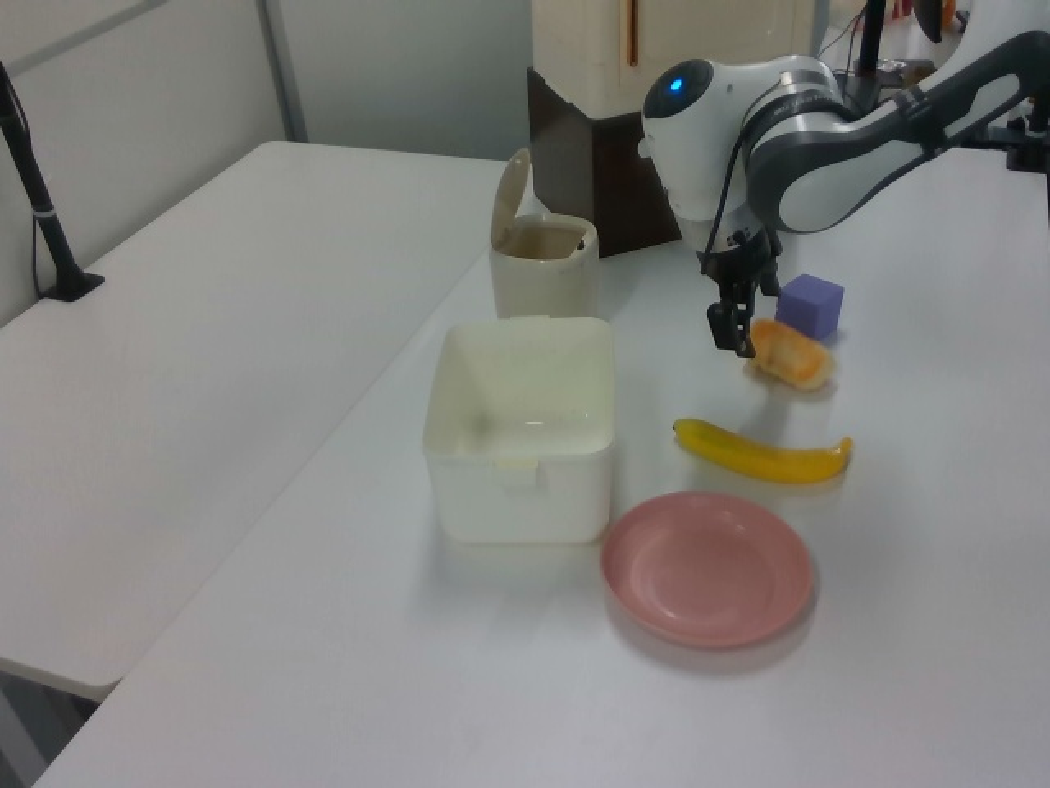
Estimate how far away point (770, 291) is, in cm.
117.1
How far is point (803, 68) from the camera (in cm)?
90.4
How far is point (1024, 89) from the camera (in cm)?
81.0
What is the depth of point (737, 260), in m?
1.03
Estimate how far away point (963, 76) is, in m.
0.80
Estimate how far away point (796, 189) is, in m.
0.84
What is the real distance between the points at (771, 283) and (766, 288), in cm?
1.3
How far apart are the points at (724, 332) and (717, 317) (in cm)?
2.1
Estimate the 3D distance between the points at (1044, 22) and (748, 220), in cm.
30.1
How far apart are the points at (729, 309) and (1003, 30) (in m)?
0.37
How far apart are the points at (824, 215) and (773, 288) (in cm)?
30.5
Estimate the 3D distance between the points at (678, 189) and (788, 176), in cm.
14.0
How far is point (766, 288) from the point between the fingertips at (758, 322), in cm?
4.4
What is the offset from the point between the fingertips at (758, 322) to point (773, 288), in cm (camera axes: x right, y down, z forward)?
1.9, -4.0, 0.6
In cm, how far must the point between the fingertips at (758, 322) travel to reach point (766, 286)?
4.5
